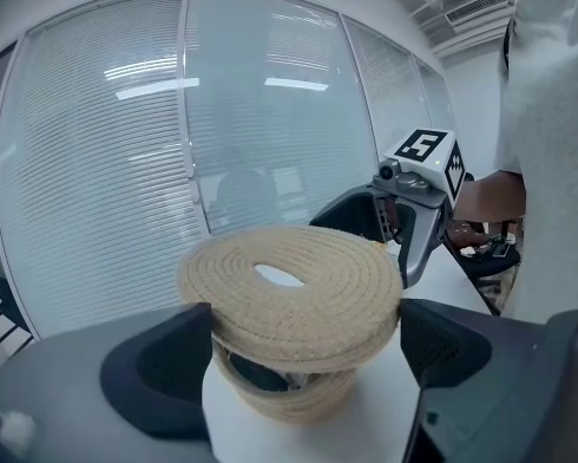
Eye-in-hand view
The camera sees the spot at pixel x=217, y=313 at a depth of 10.4 centimeters.
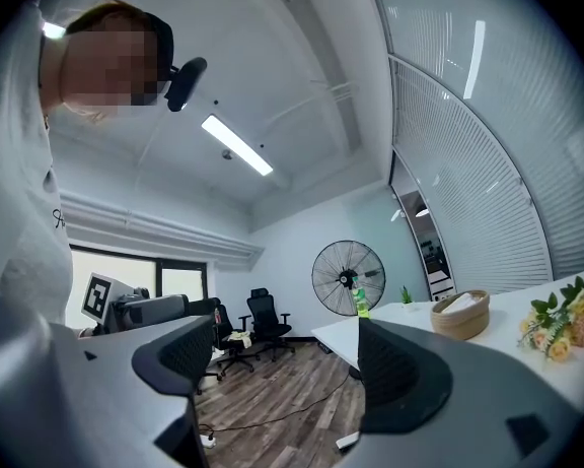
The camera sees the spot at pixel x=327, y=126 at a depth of 243.3 centimeters.
